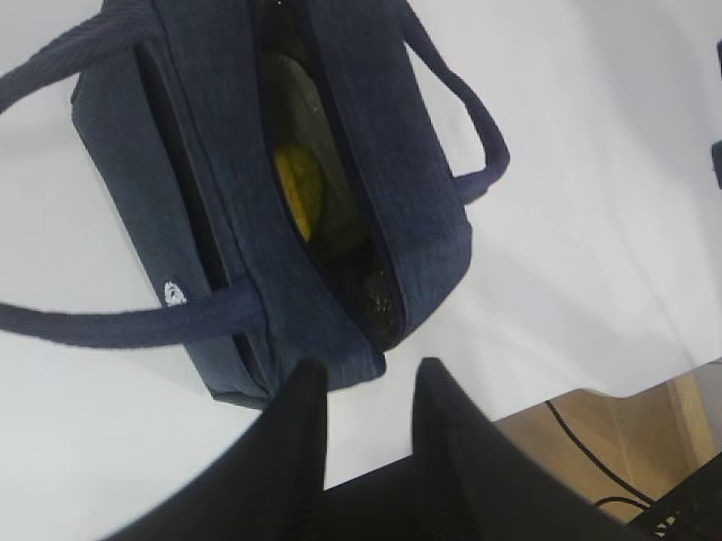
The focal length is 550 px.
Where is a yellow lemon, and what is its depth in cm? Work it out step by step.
Position in the image: (296, 189)
Edge pixels: (290, 143), (316, 226)
Apparent size = √((316 - 290)² + (226 - 143)²) = 87 px
Physical size ≈ 4.9 cm
Distance from the camera = focal length × physical size / apparent size = 550 × 4.9 / 87 = 31.0 cm
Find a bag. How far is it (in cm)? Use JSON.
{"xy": [226, 168], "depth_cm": 21.3}
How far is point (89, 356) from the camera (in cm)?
34.9
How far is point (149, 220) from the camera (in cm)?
30.0
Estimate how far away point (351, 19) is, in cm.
25.0
